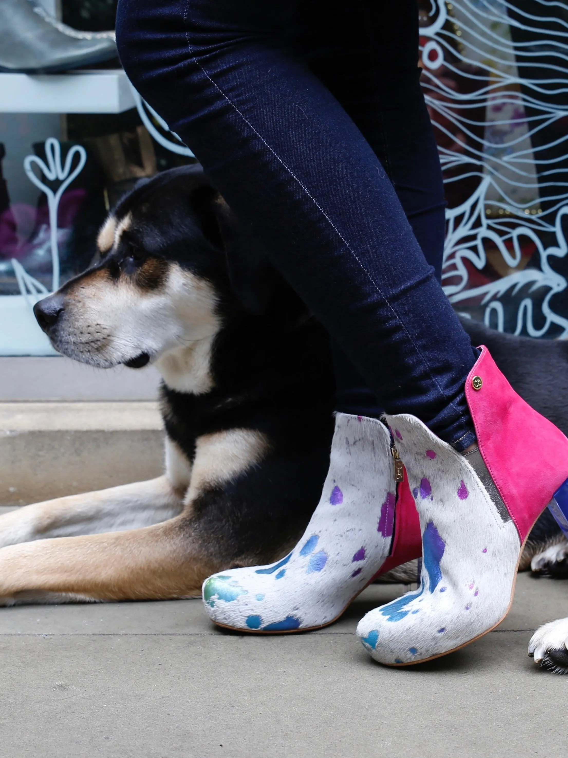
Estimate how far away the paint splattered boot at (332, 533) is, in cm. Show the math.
Edges: (379, 419), (218, 624)
True span ≈ 23.8 cm
Apparent span = √((379 - 218)² + (624 - 419)²) = 261 px
Focal length ≈ 1860 px
Depth = focal length · true span / apparent span = 1860 · 23.8 / 261 = 169.6 cm
